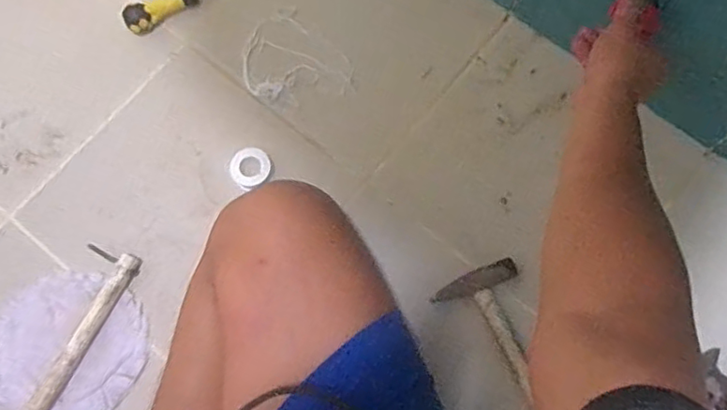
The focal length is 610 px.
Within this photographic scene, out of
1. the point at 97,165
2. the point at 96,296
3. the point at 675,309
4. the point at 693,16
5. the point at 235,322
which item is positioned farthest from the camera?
the point at 97,165

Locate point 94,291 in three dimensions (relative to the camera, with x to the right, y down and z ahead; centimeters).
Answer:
(-31.3, 10.1, 71.9)

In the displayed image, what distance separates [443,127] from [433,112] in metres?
0.024

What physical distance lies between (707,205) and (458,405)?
0.397 meters

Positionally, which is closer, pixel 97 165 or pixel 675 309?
pixel 675 309

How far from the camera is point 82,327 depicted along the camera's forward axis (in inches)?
27.37

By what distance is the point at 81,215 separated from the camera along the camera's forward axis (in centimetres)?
75.4

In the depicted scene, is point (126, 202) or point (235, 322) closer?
point (235, 322)

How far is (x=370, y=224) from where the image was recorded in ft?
2.407

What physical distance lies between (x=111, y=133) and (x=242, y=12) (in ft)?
0.759

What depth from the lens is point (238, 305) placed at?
0.547 meters

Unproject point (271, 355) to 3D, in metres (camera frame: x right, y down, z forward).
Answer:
(-0.081, 0.132, 0.534)

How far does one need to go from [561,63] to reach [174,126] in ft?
1.651

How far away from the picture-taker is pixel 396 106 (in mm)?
775

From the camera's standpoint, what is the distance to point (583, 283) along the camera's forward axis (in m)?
0.395

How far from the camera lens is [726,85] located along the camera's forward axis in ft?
2.082

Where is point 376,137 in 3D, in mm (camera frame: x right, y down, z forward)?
(16, -84, 764)

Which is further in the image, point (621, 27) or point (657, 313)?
point (621, 27)

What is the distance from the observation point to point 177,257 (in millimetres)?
734

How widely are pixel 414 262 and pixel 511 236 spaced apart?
12.0 cm

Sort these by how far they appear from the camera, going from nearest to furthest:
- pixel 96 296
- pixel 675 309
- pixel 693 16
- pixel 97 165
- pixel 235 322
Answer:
pixel 675 309
pixel 235 322
pixel 693 16
pixel 96 296
pixel 97 165

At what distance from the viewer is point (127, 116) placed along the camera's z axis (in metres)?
0.791

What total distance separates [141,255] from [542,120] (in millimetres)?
519
